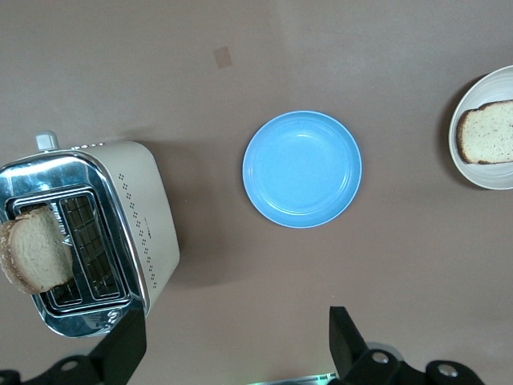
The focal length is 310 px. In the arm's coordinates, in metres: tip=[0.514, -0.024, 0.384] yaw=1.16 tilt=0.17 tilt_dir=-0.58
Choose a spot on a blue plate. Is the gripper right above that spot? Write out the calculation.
Blue plate: pixel (301, 166)
Spot straight below the gripper: (259, 174)
Gap right in the picture ≈ 0.073 m
Gap up in the picture ≈ 0.012 m
Picture right, in the arm's axes = (cos(yaw), sin(yaw)) = (cos(1.16), sin(1.16)) = (0.399, 0.917)
Picture up, in the arm's axes = (-sin(yaw), cos(yaw)) = (-0.917, 0.399)
Move = gap right * picture right + gap up * picture up = 0.073 * (0.399, 0.917) + 0.012 * (-0.917, 0.399) = (0.018, 0.072) m
Target = tip + move = (0.514, -0.024) + (0.018, 0.072) = (0.532, 0.048) m
Distance to move = sqrt(0.018^2 + 0.072^2) = 0.074 m
Lined up (within 0.02 m)? 0.074 >= 0.02, so no
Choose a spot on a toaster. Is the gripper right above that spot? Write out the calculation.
Toaster: pixel (104, 192)
Spot straight below the gripper: (259, 174)
Gap right in the picture ≈ -0.182 m
Gap up in the picture ≈ 0.014 m, after correcting for the viewing angle (in raw pixels, the point is below the landing spot)
Picture right, in the arm's axes = (cos(yaw), sin(yaw)) = (cos(1.16), sin(1.16)) = (0.399, 0.917)
Picture up, in the arm's axes = (-sin(yaw), cos(yaw)) = (-0.917, 0.399)
Move = gap right * picture right + gap up * picture up = -0.182 * (0.399, 0.917) + 0.014 * (-0.917, 0.399) = (-0.085, -0.161) m
Target = tip + move = (0.514, -0.024) + (-0.085, -0.161) = (0.429, -0.185) m
Distance to move = sqrt((-0.085)^2 + (-0.161)^2) = 0.182 m
Lined up (within 0.02 m)? 0.182 >= 0.02, so no
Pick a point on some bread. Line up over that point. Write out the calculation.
Bread: pixel (34, 257)
Spot straight below the gripper: (259, 174)
Gap right in the picture ≈ -0.265 m
Gap up in the picture ≈ -0.058 m
Picture right, in the arm's axes = (cos(yaw), sin(yaw)) = (cos(1.16), sin(1.16)) = (0.399, 0.917)
Picture up, in the arm's axes = (-sin(yaw), cos(yaw)) = (-0.917, 0.399)
Move = gap right * picture right + gap up * picture up = -0.265 * (0.399, 0.917) + (-0.058) * (-0.917, 0.399) = (-0.053, -0.266) m
Target = tip + move = (0.514, -0.024) + (-0.053, -0.266) = (0.461, -0.290) m
Distance to move = sqrt((-0.053)^2 + (-0.266)^2) = 0.271 m
Lined up before moving (within 0.02 m)? 0.271 >= 0.02, so no
